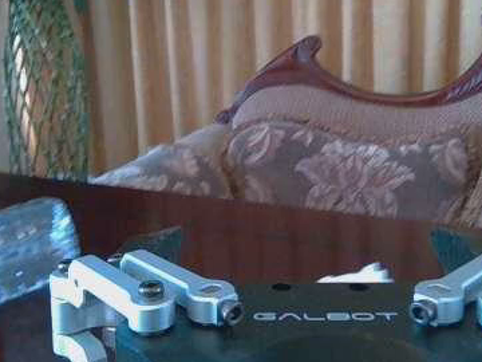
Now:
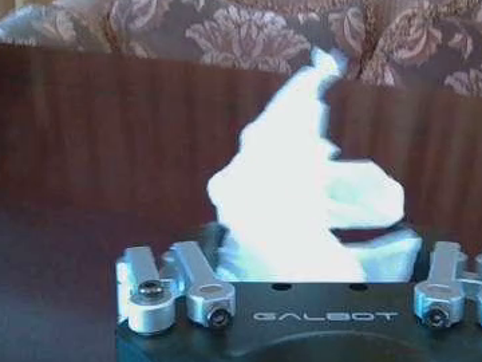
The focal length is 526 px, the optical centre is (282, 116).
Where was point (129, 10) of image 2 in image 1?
[244, 147]
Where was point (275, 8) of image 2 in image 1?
[377, 141]
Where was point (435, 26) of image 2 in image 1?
out of view
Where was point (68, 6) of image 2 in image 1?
[192, 144]
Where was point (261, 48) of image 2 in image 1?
[367, 180]
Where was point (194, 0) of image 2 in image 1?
[303, 136]
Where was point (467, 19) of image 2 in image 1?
out of view
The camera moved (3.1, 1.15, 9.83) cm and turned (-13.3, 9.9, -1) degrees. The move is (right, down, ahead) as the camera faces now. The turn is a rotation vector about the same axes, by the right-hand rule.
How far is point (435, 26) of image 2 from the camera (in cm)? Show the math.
Match in image 1: out of view, so can't triangulate
Depth ≈ 123.0 cm
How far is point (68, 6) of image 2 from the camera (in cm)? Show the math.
Match in image 1: (192, 144)
Lens distortion: small
With the camera's turn undone = (192, 144) rotated by (13.3, -9.9, 1) degrees = (93, 16)
Parallax in x = 93 − 68 = 25 px
Pixels from centre = 93 − 282 = -189 px
Depth = (focal length × move right − pixels from centre × move ahead) / parallax = (526 × 3.1 − (-189) × 9.83) / 25 = (1630.6 − (-1857.87)) / 25 = 3488.47 / 25 = 139.5 cm
